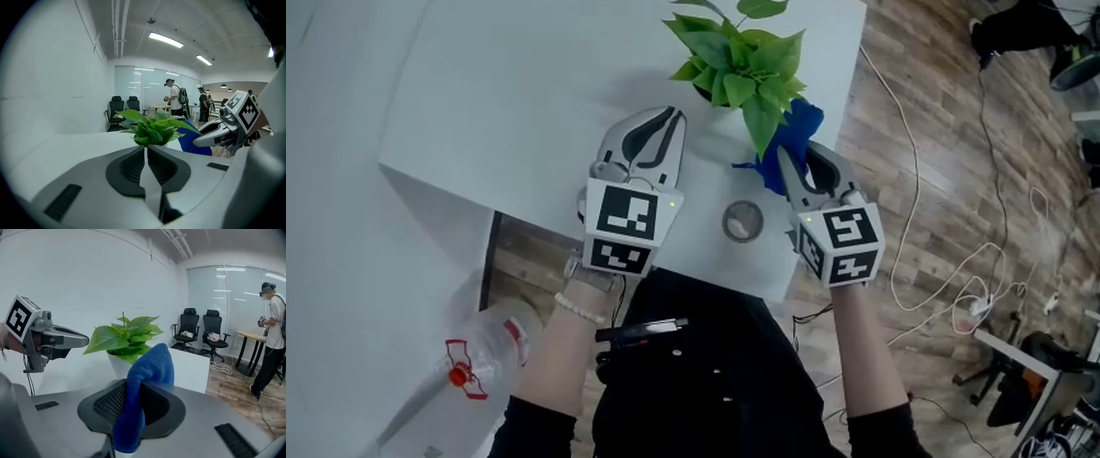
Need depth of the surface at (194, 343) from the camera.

2.11 m

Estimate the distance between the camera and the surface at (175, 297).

1.87 m

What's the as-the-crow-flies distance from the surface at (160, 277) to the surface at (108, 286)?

1.15 m

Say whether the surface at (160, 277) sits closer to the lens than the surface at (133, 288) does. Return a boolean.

False

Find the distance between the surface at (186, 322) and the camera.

1.98 m

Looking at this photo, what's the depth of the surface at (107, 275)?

0.65 m

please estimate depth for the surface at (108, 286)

0.70 m

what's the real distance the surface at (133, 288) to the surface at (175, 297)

1.47 m

